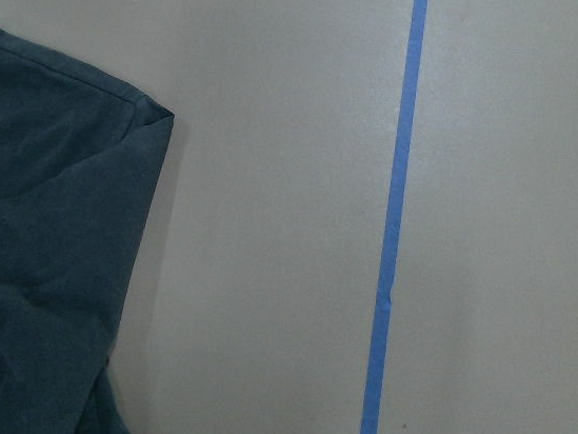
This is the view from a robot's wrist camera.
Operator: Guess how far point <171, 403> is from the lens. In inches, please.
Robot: approx. 11.9 inches
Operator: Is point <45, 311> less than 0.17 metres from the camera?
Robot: nope
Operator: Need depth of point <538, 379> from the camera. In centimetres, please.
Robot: approx. 29.8 centimetres
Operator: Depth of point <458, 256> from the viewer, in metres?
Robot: approx. 0.317 metres
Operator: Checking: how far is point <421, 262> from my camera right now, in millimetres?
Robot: approx. 317 millimetres
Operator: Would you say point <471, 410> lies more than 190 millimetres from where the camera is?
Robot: yep
